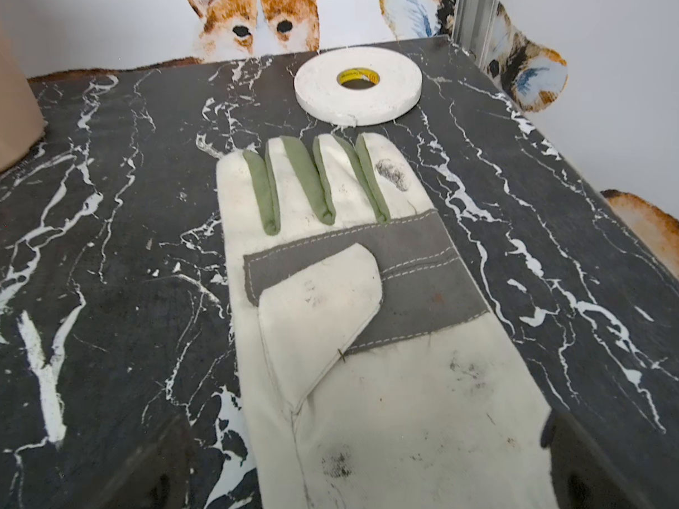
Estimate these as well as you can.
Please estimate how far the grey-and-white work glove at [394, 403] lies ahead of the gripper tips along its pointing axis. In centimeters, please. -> about 5.8 centimeters
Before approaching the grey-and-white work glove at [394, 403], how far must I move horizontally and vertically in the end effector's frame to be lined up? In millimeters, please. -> right: 11 millimeters, down: 64 millimeters
